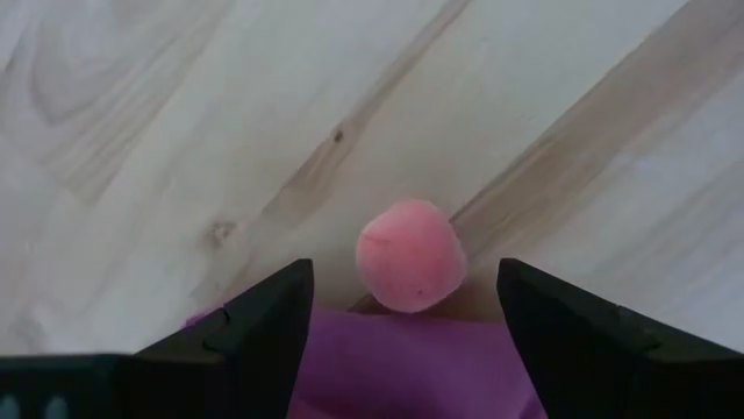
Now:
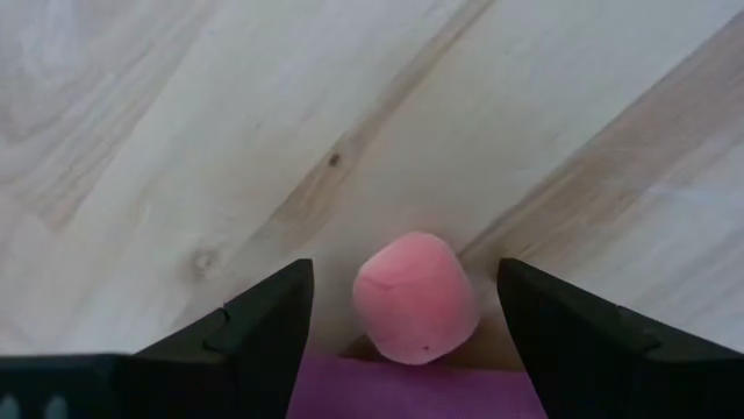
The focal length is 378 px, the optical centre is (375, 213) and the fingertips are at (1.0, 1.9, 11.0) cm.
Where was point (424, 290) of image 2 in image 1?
[420, 250]
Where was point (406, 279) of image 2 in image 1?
[404, 240]
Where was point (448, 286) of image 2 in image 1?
[440, 247]
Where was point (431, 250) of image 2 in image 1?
[426, 215]
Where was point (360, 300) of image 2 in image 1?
[362, 257]
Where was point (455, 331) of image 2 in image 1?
[445, 283]
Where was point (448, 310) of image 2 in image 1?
[439, 262]
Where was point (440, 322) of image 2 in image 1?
[433, 277]
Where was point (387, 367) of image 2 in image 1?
[388, 320]
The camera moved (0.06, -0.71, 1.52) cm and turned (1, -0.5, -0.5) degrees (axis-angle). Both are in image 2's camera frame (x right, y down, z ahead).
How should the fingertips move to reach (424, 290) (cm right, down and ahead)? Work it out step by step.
Match in image 1: (420, 250)
Lens distortion: small
Without the rotation = (420, 250) rotated by (-1, 0.5, 0.5) degrees = (423, 257)
Disparity in y = 257 − 290 = -33 px
Pixels from centre = 257 − 213 = 44 px
Depth = (focal length × move down − pixels from centre × move ahead) / disparity = (378 × (-0.71) − 44 × 1.52) / (-33) = (-268.38 − 66.88) / (-33) = -335.26 / (-33) = 10.2 cm
Right of the camera = (x − centre x) × depth / focal length = (424 − 375) × 10.2 / 378 = 1.3 cm
Down from the camera = (y − centre y) × depth / focal length = (290 − 213) × 10.2 / 378 = 2.1 cm
From the fingertips = (right, down, depth) − fingertips = (1.3, 2.1, 10.2) − (1.0, 1.9, 11.0) = (0.3, 0.2, -0.8) cm
Between the fingers? yes
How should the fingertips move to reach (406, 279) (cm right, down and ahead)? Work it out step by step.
Match in image 1: (404, 240)
Lens distortion: small
Without the rotation = (404, 240) rotated by (-1, 0.5, 0.5) degrees = (407, 247)
Disparity in y = 247 − 279 = -32 px
Pixels from centre = 247 − 213 = 34 px
Depth = (focal length × move down − pixels from centre × move ahead) / disparity = (378 × (-0.71) − 34 × 1.52) / (-32) = (-268.38 − 51.68) / (-32) = -320.06 / (-32) = 10.0 cm
Right of the camera = (x − centre x) × depth / focal length = (406 − 375) × 10.0 / 378 = 0.8 cm
Down from the camera = (y − centre y) × depth / focal length = (279 − 213) × 10.0 / 378 = 1.7 cm
From the fingertips = (right, down, depth) − fingertips = (0.8, 1.7, 10.0) − (1.0, 1.9, 11.0) = (-0.2, -0.2, -1.0) cm
Between the fingers? yes
